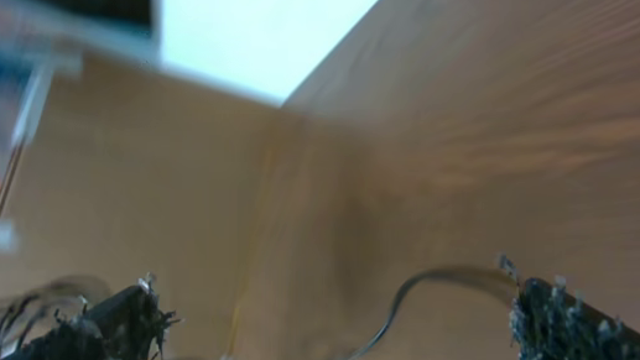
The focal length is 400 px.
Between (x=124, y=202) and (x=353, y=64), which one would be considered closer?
(x=353, y=64)

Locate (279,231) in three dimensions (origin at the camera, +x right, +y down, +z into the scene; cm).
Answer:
(-8.9, 11.4, 88.6)

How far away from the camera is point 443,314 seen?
0.347m

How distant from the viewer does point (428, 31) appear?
47.4 centimetres

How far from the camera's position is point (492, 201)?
322mm

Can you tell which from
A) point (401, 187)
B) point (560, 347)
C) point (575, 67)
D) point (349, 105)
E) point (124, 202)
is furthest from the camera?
point (124, 202)

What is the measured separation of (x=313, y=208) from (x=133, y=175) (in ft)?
1.864

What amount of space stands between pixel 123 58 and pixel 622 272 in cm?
115.3

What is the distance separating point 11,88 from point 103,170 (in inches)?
11.35

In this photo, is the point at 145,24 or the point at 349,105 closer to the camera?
the point at 349,105

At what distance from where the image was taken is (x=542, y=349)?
8.6cm

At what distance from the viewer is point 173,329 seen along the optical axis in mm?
1024

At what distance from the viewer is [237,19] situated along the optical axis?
799mm

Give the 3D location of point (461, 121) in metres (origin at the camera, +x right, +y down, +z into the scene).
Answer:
(0.135, -0.056, 0.382)

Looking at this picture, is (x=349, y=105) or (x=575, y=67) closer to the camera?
(x=575, y=67)

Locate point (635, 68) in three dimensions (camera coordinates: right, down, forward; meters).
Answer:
(0.190, -0.067, 0.236)

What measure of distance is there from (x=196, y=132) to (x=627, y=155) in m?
1.015

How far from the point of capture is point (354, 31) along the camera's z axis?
2.367 feet

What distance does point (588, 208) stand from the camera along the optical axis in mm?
246

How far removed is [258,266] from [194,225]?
220 millimetres

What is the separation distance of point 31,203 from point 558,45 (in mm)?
1087

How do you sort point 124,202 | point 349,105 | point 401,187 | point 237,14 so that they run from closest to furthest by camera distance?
point 401,187, point 349,105, point 237,14, point 124,202

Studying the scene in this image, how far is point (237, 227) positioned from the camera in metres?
1.108
